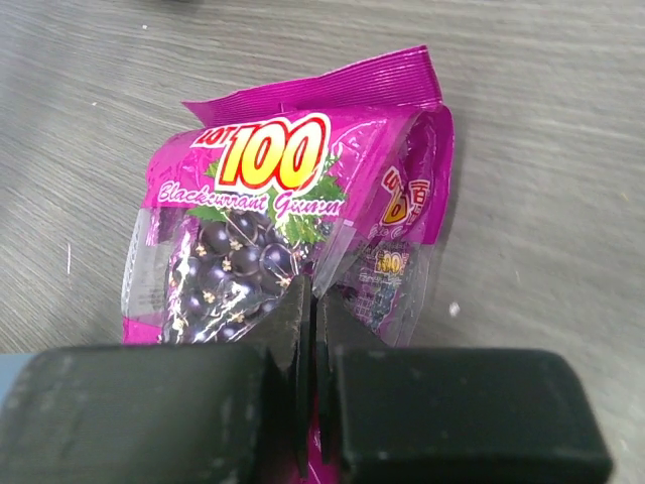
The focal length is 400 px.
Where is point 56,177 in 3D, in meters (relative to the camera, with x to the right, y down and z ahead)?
(-0.220, -0.052, 0.322)

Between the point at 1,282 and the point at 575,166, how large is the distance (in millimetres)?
422

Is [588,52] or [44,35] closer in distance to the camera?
[588,52]

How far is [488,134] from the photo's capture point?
180mm

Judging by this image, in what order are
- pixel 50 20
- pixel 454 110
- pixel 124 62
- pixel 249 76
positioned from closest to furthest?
pixel 454 110 < pixel 249 76 < pixel 124 62 < pixel 50 20

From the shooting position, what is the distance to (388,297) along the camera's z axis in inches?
6.11

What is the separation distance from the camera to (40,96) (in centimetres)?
35.4

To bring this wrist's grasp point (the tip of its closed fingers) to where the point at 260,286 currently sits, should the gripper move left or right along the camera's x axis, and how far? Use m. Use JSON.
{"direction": "left", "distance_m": 0.022}

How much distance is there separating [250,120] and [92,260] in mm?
182

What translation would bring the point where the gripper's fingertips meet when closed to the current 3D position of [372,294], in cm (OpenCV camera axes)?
(2.1, 0.3, 0.3)

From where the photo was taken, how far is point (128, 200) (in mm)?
280

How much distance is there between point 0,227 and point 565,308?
0.432 meters

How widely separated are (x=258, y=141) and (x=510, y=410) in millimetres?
156

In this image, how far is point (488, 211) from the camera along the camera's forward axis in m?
0.175

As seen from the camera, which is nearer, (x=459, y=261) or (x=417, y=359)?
(x=417, y=359)

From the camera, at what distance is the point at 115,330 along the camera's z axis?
0.867 feet

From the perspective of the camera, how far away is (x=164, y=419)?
0.031m

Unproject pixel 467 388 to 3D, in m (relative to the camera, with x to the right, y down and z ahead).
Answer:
(0.012, 0.012, 0.032)

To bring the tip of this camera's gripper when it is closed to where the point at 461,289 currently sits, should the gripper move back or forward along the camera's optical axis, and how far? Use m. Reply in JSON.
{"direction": "forward", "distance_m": 0.025}

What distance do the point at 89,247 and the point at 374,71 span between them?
248 millimetres

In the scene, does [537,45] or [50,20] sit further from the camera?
[50,20]

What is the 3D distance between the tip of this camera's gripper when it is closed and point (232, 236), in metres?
0.044

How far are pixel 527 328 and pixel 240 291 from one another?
11.8cm

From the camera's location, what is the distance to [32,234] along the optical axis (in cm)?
32.5

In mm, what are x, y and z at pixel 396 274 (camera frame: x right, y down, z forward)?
(29, 13, 158)

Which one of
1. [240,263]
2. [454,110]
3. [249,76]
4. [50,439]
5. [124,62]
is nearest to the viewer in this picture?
[50,439]

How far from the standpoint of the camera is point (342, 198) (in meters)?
0.144
